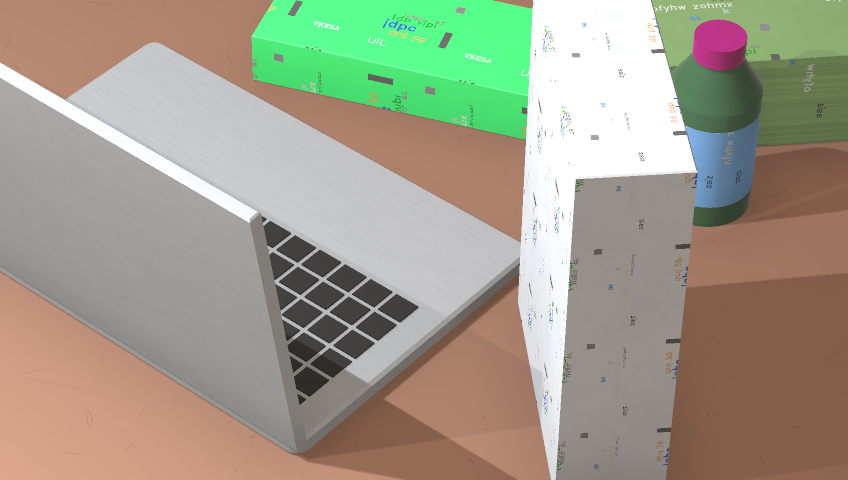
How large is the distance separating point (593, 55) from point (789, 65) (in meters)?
0.29

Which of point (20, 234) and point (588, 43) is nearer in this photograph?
point (588, 43)

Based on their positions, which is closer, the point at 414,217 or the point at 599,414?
the point at 599,414

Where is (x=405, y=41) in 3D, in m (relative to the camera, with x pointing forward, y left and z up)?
(1.704, 0.011, 0.121)

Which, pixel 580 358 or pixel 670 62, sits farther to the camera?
pixel 670 62

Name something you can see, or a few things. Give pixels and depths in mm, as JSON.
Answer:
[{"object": "box", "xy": [404, 56], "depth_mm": 1693}]

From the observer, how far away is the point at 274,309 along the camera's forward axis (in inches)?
55.16

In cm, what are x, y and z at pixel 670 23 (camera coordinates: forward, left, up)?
(166.8, -14.7, 12.9)

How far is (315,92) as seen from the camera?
172.0cm

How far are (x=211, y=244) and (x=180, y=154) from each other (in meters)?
0.28

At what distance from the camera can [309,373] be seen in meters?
1.52

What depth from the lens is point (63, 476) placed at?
4.857ft

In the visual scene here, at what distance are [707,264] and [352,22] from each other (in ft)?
0.91

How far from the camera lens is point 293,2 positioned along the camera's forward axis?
1.73 meters

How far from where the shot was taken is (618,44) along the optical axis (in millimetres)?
1400

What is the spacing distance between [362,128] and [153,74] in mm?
134

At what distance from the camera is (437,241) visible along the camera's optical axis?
160.5cm

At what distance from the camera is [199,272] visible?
4.660ft
